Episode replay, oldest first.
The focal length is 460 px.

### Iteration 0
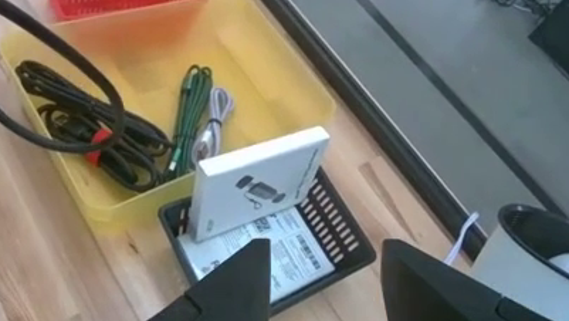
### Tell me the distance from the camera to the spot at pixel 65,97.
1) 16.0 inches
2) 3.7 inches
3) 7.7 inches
1) 16.0 inches

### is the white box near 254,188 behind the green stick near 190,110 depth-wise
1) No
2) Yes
1) No


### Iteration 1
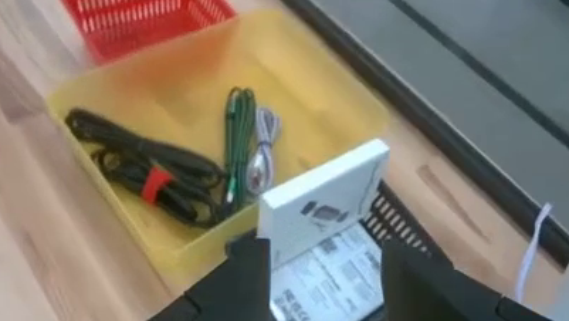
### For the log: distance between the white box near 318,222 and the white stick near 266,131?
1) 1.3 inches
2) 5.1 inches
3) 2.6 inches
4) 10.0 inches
2) 5.1 inches

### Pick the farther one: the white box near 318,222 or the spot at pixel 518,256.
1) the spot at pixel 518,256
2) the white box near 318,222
1) the spot at pixel 518,256

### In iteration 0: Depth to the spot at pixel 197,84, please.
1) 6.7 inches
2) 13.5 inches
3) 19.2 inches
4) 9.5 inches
3) 19.2 inches


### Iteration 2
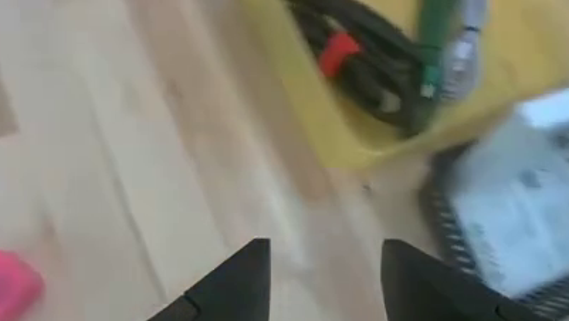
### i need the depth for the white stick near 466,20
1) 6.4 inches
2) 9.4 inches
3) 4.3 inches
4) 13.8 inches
4) 13.8 inches

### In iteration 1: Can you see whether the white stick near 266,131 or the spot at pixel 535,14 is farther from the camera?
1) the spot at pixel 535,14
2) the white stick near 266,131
1) the spot at pixel 535,14

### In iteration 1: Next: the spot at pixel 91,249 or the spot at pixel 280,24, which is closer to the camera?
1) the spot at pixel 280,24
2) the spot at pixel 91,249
2) the spot at pixel 91,249


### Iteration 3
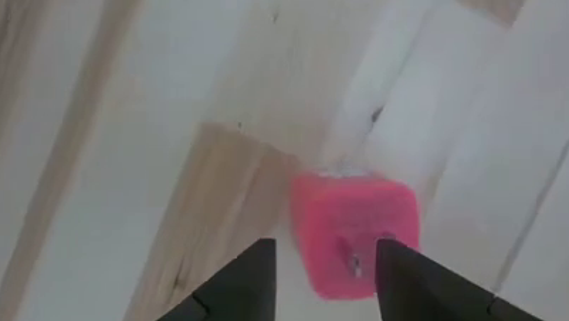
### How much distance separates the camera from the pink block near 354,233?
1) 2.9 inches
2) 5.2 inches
2) 5.2 inches

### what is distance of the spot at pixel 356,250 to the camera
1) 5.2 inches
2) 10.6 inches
1) 5.2 inches

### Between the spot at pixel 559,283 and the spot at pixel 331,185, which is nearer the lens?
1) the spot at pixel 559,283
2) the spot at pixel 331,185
2) the spot at pixel 331,185


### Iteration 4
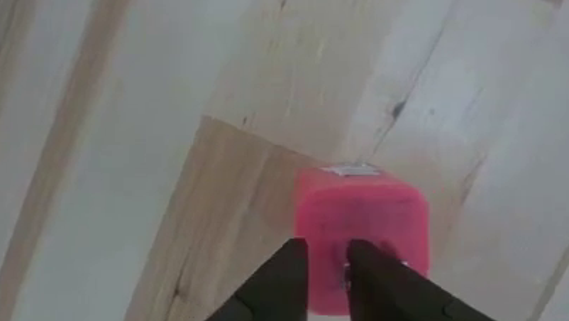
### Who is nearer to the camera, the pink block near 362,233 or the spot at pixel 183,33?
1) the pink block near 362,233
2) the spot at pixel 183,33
1) the pink block near 362,233

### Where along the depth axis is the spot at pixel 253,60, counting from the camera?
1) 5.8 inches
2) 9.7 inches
1) 5.8 inches

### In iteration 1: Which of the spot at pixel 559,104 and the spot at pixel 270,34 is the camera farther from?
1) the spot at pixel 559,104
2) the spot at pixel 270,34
1) the spot at pixel 559,104

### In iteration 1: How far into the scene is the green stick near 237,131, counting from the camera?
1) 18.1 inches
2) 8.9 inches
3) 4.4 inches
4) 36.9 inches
1) 18.1 inches

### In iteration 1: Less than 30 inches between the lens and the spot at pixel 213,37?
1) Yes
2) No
1) Yes

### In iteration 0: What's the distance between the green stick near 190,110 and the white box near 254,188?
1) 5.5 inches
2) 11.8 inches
1) 5.5 inches

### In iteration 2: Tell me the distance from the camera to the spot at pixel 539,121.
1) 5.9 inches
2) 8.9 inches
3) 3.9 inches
2) 8.9 inches

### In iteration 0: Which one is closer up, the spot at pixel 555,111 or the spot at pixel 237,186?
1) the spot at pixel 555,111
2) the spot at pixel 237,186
2) the spot at pixel 237,186

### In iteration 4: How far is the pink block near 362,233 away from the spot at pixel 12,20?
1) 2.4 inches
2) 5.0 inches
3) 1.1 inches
2) 5.0 inches

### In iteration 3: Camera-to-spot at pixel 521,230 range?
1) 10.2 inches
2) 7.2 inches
2) 7.2 inches

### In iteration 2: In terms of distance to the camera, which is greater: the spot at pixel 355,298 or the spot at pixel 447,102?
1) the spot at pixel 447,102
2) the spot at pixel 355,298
1) the spot at pixel 447,102

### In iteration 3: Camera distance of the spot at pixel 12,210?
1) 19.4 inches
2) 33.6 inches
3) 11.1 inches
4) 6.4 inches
4) 6.4 inches

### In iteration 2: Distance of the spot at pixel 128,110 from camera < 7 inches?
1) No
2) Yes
1) No

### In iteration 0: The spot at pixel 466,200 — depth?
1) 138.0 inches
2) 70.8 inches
2) 70.8 inches

